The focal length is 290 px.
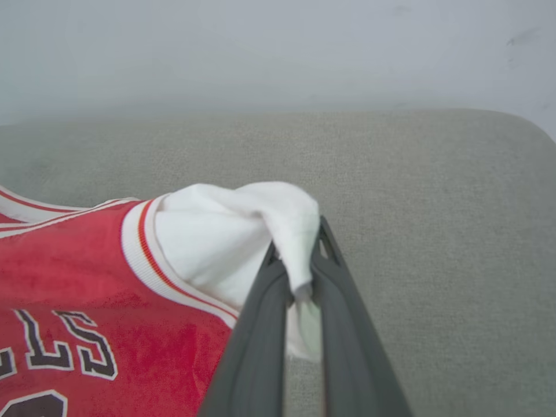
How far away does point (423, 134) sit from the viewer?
351 mm

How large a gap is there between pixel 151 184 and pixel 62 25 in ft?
1.323

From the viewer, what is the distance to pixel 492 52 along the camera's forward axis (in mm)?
440

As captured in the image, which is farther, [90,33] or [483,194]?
[90,33]

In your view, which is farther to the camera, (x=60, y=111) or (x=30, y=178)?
(x=60, y=111)

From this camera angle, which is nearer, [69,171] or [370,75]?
[69,171]

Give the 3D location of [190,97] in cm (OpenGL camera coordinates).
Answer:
(-18.1, 23.2, -59.9)

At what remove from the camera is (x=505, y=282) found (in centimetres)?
23.7

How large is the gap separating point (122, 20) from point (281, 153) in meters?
0.391

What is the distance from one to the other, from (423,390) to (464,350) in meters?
0.047

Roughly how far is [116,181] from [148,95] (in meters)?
0.323

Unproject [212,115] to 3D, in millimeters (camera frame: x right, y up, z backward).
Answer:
(-100, 143, -439)

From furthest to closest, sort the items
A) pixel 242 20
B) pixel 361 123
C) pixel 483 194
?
pixel 242 20
pixel 361 123
pixel 483 194

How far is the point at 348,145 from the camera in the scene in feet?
1.150

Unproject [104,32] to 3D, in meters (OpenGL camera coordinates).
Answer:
(-0.309, 0.313, -0.507)

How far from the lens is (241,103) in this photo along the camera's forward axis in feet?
1.949

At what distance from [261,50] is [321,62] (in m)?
0.108

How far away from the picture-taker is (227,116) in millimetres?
431

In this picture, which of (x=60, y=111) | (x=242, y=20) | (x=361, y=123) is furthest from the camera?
(x=60, y=111)

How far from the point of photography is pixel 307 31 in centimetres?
46.2

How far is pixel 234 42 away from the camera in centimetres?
49.4

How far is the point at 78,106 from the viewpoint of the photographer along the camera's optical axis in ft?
2.156

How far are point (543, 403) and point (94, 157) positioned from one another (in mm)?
551
